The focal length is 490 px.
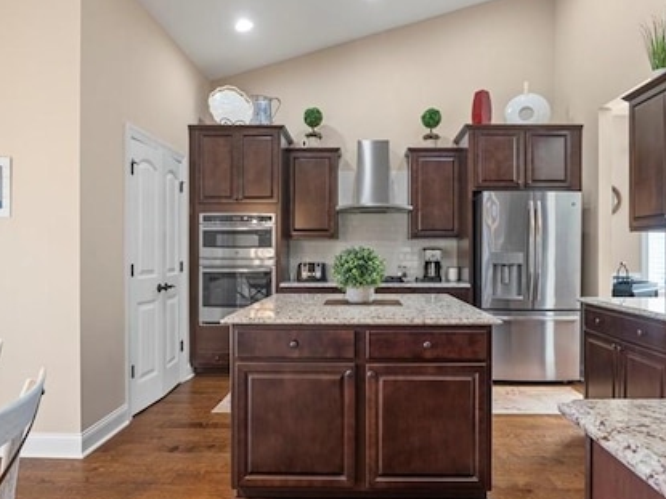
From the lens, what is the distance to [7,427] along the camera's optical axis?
1038mm

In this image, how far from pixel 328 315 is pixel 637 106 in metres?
2.51

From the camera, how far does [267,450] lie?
2414mm

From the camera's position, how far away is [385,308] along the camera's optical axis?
8.75ft

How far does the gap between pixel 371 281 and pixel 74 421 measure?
6.59ft

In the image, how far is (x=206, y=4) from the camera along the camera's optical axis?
4.05 m

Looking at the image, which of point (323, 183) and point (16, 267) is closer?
point (16, 267)

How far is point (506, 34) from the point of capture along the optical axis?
5.39 m

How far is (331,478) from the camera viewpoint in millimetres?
2385

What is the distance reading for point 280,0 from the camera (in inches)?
167

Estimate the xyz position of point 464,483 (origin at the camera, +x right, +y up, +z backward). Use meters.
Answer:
(0.64, -1.14, -2.35)

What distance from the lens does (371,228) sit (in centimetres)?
544

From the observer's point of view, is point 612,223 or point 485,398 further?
point 612,223

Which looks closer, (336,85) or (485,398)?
(485,398)

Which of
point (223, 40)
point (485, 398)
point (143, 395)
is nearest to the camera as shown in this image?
point (485, 398)

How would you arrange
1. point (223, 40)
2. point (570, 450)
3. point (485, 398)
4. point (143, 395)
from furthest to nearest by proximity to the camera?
point (223, 40)
point (143, 395)
point (570, 450)
point (485, 398)

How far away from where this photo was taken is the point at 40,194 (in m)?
3.06

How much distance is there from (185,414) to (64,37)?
2.74 m

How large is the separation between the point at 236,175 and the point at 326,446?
3261 mm

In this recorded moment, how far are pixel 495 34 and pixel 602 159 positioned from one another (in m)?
1.96

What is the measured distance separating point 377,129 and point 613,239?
8.80 feet

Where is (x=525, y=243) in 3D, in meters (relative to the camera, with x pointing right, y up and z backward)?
(1.81, 0.06, -4.51)

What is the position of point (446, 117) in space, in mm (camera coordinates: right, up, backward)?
(1292, 1485, -5474)
